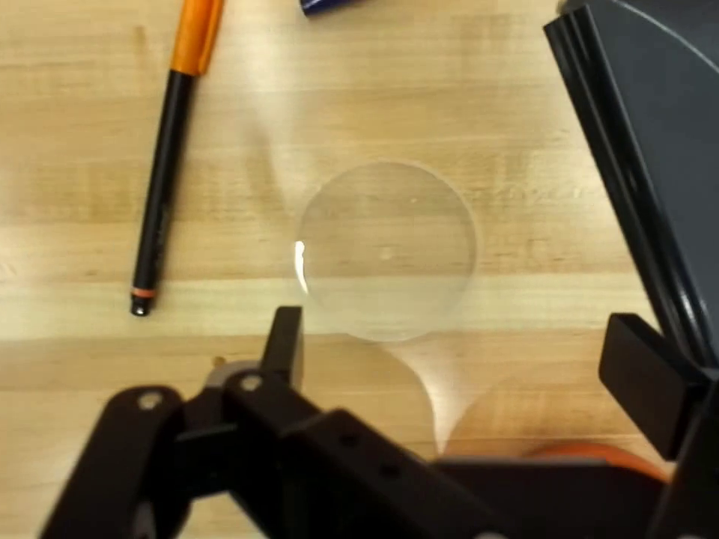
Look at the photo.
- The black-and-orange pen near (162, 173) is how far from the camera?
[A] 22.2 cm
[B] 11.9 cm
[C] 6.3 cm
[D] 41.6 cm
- [A]
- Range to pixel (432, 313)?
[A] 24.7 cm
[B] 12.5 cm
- [A]
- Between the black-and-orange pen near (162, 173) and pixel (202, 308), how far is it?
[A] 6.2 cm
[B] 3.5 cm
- [A]
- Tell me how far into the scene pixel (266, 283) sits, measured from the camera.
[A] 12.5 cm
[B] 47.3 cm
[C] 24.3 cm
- [C]
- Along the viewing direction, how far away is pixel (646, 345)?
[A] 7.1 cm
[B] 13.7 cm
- [B]
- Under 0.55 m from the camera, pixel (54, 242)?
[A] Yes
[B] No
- [A]
